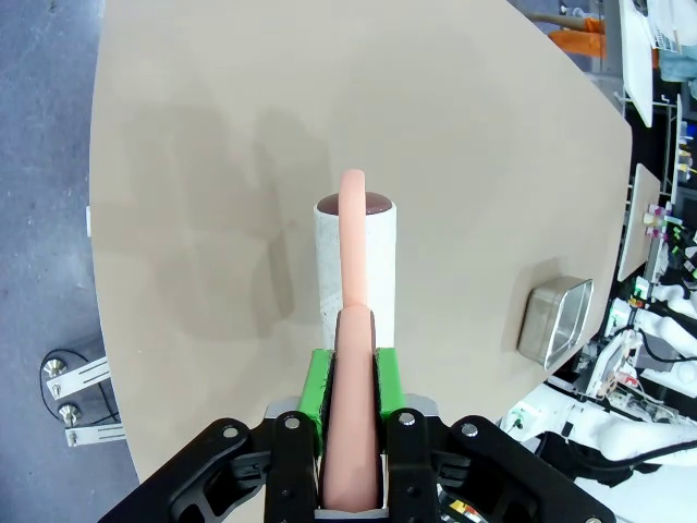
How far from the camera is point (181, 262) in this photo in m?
0.22

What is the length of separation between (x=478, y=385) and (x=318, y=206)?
1.362 feet

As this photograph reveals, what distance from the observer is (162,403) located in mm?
228

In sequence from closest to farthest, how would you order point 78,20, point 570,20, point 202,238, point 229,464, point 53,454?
1. point 229,464
2. point 202,238
3. point 78,20
4. point 53,454
5. point 570,20

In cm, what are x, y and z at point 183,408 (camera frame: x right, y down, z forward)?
(-10.9, 9.4, 23.9)

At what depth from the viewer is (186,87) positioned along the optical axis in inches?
7.54

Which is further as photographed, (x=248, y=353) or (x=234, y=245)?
(x=248, y=353)

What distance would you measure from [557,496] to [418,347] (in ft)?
1.04

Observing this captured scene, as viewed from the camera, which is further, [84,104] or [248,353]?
[84,104]

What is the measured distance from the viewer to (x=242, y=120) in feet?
0.72

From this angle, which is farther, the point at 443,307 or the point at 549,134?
the point at 549,134

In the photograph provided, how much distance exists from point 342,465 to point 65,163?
40.92 inches

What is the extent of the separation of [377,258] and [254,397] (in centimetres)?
15.4

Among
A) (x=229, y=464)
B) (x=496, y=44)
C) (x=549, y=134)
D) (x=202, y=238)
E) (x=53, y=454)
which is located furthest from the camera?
(x=53, y=454)

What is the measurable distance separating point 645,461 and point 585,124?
79.1cm

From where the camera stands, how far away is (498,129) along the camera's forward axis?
389 mm

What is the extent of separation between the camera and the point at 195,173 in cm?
20.9

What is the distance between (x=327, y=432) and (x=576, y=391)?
86.58 inches

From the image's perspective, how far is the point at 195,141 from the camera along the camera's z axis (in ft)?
0.67

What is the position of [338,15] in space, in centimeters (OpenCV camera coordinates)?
(-0.6, -17.4, 23.6)

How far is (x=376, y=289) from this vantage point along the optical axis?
0.19 metres

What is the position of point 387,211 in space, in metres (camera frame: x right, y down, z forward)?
(0.020, -0.027, 0.191)

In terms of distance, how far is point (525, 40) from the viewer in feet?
1.28
